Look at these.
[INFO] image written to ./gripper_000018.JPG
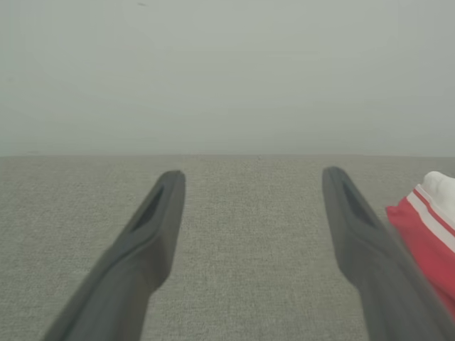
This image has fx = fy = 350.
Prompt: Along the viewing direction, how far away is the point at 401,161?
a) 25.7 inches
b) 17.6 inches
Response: b)

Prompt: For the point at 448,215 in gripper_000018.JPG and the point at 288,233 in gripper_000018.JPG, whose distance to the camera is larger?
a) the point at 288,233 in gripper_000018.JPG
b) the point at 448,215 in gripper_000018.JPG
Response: a)

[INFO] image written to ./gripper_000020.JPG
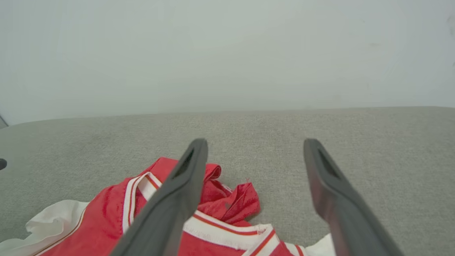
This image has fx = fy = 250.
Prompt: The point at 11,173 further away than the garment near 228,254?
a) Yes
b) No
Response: a)

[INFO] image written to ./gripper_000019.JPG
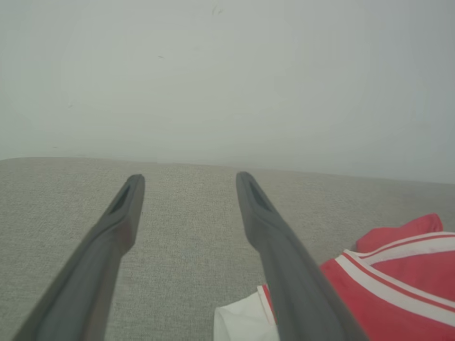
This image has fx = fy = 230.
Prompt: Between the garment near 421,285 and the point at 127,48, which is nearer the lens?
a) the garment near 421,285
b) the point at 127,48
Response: a)

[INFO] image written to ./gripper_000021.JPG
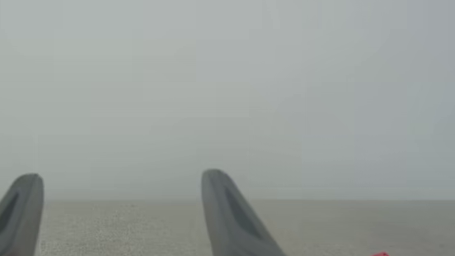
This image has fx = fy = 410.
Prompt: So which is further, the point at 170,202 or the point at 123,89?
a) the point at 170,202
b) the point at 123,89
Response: b)

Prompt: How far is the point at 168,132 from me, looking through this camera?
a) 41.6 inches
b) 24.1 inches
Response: b)

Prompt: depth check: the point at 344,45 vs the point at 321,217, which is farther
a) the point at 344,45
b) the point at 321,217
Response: a)

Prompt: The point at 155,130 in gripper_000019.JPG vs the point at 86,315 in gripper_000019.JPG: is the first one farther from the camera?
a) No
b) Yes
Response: b)

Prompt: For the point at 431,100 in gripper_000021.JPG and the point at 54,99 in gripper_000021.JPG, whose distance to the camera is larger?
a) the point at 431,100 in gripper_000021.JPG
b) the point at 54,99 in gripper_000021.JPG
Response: a)

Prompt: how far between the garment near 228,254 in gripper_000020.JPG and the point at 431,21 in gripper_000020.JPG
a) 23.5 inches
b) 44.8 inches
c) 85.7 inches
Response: a)

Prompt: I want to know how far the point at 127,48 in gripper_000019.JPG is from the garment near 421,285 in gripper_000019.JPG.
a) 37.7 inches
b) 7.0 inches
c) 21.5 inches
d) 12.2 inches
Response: c)

